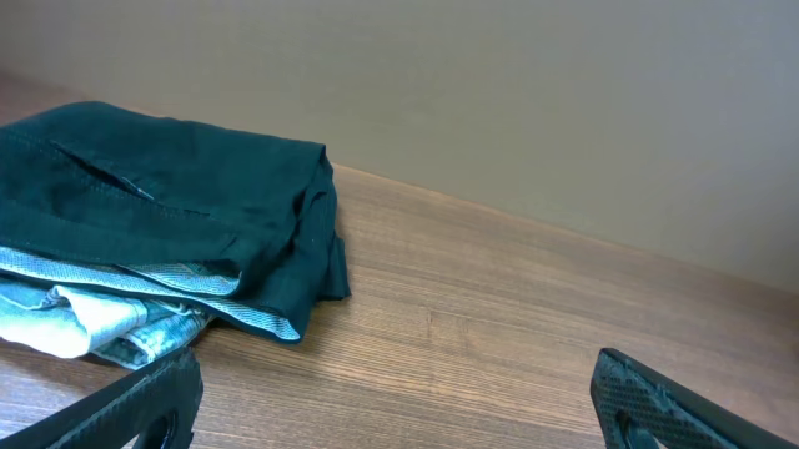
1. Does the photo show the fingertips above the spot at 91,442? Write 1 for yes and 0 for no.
1
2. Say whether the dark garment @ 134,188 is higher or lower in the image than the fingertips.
higher
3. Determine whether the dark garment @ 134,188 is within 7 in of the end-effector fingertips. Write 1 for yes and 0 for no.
0
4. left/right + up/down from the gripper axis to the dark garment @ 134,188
8.0 in left / 1.5 in down
